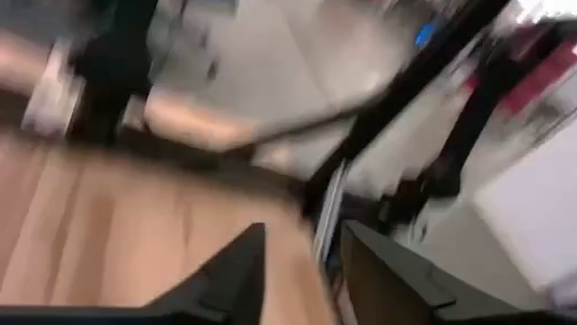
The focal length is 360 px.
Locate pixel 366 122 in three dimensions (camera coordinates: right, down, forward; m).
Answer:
(0.117, -0.059, 0.552)

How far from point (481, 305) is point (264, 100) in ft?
8.360

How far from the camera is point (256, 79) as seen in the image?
272.8cm

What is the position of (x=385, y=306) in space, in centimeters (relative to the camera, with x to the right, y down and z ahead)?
(2.0, 3.0, 7.5)

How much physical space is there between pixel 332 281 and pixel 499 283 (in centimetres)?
262.7

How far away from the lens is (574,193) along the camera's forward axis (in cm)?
295.6

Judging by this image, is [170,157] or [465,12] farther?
[170,157]

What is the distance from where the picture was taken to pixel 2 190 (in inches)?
14.88

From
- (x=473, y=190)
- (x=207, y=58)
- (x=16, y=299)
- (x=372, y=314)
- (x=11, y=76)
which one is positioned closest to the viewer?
(x=372, y=314)

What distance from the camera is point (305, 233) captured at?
622mm

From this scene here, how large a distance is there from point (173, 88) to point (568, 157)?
3.113 m

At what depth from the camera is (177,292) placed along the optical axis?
0.200 feet

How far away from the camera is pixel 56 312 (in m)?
0.034

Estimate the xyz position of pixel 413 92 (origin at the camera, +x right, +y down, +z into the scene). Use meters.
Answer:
(0.174, -0.097, 0.518)

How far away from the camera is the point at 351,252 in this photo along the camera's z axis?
94 mm

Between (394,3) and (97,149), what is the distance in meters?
6.307

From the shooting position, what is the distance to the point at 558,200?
302.2cm

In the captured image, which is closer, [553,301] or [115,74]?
[115,74]

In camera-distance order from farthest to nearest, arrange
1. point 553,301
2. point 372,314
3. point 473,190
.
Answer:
point 473,190 > point 553,301 > point 372,314

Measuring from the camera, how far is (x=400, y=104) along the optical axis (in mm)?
530

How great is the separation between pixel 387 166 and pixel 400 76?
2.485 m

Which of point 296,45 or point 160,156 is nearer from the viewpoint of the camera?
point 160,156
